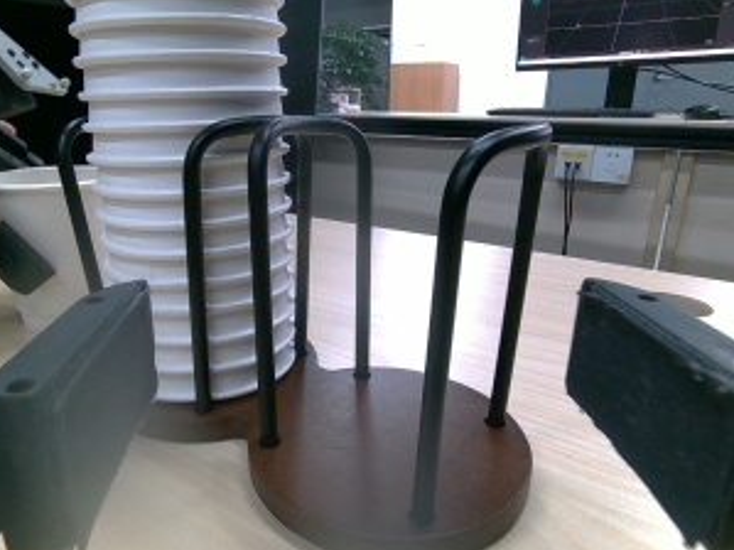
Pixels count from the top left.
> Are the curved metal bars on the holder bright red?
No, the curved bars on the holder are black.
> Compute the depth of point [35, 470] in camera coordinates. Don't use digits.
Sixty-one millimetres
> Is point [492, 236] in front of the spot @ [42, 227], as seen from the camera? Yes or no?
No
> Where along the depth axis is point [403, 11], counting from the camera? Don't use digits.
Four thousand three hundred sixty-one millimetres
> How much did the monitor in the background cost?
The photo can't tell us what the monitor cost.
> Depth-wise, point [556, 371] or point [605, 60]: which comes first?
Point [556, 371]
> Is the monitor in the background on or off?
It is on.
